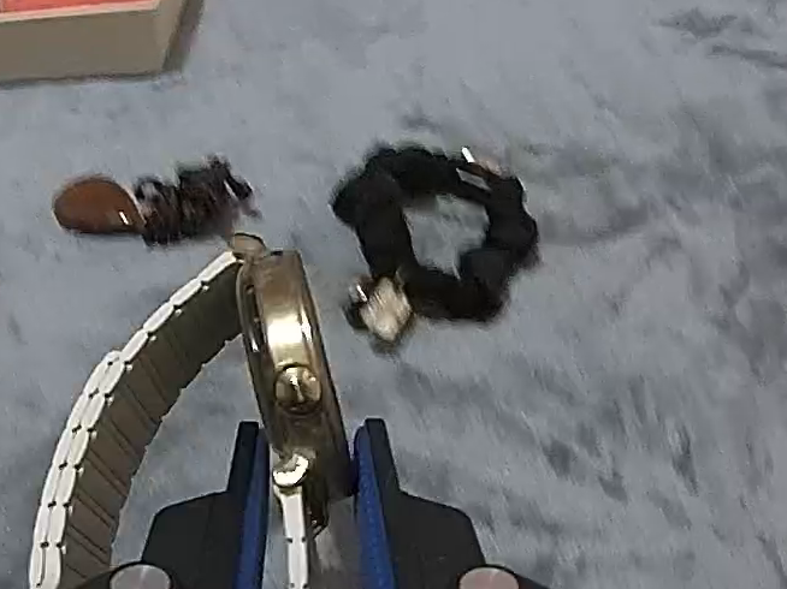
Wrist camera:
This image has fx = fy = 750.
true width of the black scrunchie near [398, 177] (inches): 2
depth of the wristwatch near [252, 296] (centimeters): 12
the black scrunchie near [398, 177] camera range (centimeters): 23
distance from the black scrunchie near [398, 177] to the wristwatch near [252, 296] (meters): 0.12
